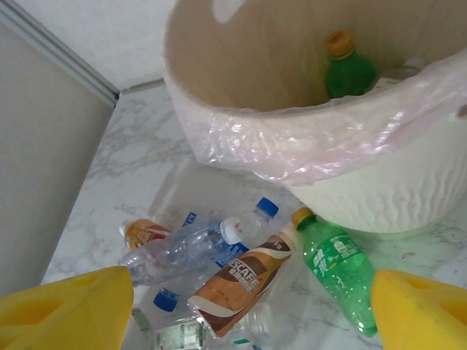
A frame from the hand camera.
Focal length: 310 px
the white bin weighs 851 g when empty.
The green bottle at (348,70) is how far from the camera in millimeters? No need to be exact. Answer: The depth is 367 millimeters.
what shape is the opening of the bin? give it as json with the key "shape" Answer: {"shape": "round"}
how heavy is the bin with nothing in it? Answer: 851 g
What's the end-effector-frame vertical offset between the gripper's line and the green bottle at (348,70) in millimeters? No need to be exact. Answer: Move 23 millimeters up.
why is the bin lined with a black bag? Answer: the bag lining the bin isn't black, it's a pale, see-through pinkish white.
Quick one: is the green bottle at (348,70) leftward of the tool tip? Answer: no
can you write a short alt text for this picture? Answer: empty drink bottles lie on a marbled floor beside a lined waste bin, with yellow gripper fingers at the bottom edge.
